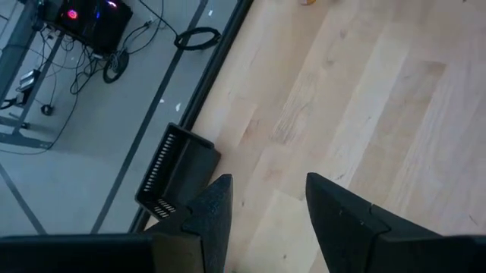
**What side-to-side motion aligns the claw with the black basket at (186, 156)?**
Left: 12.3 cm

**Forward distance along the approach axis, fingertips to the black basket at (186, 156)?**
Approx. 33.3 cm

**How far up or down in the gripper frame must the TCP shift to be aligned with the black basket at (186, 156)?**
Down: 13.6 cm

